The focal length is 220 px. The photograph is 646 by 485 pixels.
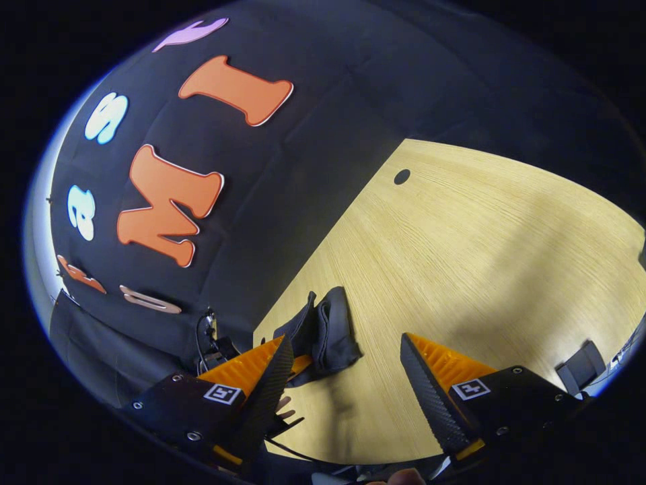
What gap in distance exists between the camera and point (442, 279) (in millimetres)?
287

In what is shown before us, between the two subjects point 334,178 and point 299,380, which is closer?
point 299,380

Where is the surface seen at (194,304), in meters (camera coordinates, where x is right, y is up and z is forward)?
(-0.477, -0.251, 0.656)

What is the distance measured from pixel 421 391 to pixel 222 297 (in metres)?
0.752

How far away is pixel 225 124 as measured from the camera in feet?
1.368

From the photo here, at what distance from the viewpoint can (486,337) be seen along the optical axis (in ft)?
0.606

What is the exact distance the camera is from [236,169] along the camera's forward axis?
0.491 metres

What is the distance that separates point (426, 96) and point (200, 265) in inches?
33.57

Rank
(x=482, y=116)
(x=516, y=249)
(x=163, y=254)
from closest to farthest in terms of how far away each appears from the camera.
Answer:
(x=516, y=249) → (x=482, y=116) → (x=163, y=254)

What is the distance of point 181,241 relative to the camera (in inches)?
21.01

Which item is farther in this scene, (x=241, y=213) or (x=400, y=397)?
(x=241, y=213)

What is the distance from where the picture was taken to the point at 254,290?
2.374 feet

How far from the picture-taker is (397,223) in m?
0.441

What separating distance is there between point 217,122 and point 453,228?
0.578 m

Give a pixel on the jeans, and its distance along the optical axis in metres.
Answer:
(328, 330), 0.411 metres

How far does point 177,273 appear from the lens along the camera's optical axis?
1.892 feet

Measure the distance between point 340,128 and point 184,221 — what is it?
51.5cm

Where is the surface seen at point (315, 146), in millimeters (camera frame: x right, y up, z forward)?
(-25, 290, 523)
